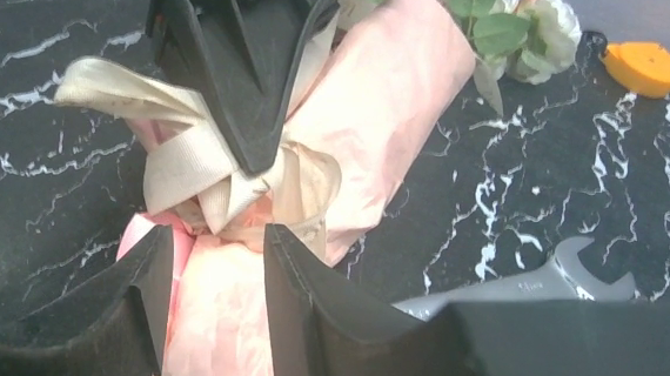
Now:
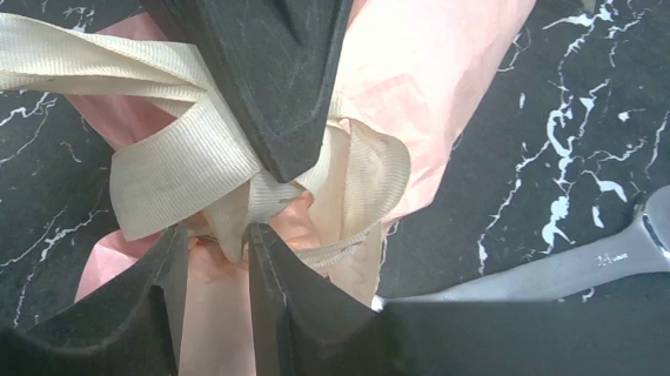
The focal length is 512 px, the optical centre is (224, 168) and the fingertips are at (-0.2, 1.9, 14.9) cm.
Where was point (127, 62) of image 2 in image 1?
[161, 95]
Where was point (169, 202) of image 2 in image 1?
[179, 185]
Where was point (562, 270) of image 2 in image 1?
[491, 294]
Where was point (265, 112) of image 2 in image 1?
[240, 130]
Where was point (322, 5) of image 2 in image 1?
[278, 74]
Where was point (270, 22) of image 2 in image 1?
[246, 81]
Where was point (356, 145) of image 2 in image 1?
[303, 161]
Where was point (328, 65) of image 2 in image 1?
[281, 107]
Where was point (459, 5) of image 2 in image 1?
[385, 89]
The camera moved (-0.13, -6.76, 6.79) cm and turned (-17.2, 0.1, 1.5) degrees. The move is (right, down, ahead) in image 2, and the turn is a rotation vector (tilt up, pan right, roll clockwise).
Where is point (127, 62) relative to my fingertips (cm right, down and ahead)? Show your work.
In image 1: (161, 95)
Lens distortion: small
Corrected for the turn = (161, 95) rotated by (17.2, -0.1, -1.5) degrees = (150, -72)
Parallax in y = -72 - 62 = -134 px
Pixels from centre = -72 - 168 = -240 px
Depth = (focal length × move down - pixels from centre × move ahead) / parallax = (512 × (-6.76) - (-240) × 6.79) / (-134) = (-3461.12 - (-1629.6)) / (-134) = -1831.52 / (-134) = 13.7 cm
Right of the camera = (x - centre x) × depth / focal length = (127 - 224) × 13.7 / 512 = -2.6 cm
Down from the camera = (y - centre y) × depth / focal length = (62 - 168) × 13.7 / 512 = -2.8 cm
Offset = (right, down, depth) - fingertips = (-2.6, -2.8, 13.7) - (-0.2, 1.9, 14.9) = (-2.4, -4.7, -1.2) cm
Is that point where the fingertips would close? no
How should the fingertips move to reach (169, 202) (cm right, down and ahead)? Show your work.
In image 1: (179, 185)
Lens distortion: small
Corrected for the turn = (179, 185) rotated by (17.2, -0.1, -1.5) degrees = (175, 29)
Parallax in y = 29 - 202 = -173 px
Pixels from centre = 29 - 168 = -139 px
Depth = (focal length × move down - pixels from centre × move ahead) / parallax = (512 × (-6.76) - (-139) × 6.79) / (-173) = (-3461.12 - (-943.81)) / (-173) = -2517.31 / (-173) = 14.6 cm
Right of the camera = (x - centre x) × depth / focal length = (169 - 224) × 14.6 / 512 = -1.6 cm
Down from the camera = (y - centre y) × depth / focal length = (202 - 168) × 14.6 / 512 = 1.0 cm
Offset = (right, down, depth) - fingertips = (-1.6, 1.0, 14.6) - (-0.2, 1.9, 14.9) = (-1.4, -0.9, -0.3) cm
Is that point where the fingertips would close? maybe
